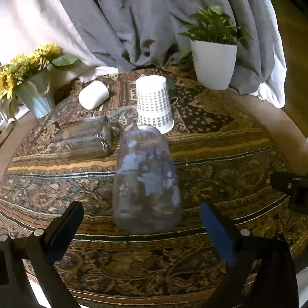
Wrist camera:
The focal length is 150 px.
How far away does the white checked paper cup at (154, 104) sit from the point where this was shot (mm)?

218

How far does point (115, 43) lie from the point of view of this shot (mm)?

358

Find the depth of point (244, 179). Report lengths in mm.

186

Can you tell if point (87, 103) is closer to the camera than point (25, 171)?

nope

From where the camera sits, does point (94, 176) lie nearer than point (100, 256)?

nope

In this image, is point (123, 43) over 200 mm away from the camera?

yep

how far is it point (94, 176) to the white checked paper cup at (154, 104)
Report lengths in mm.

144

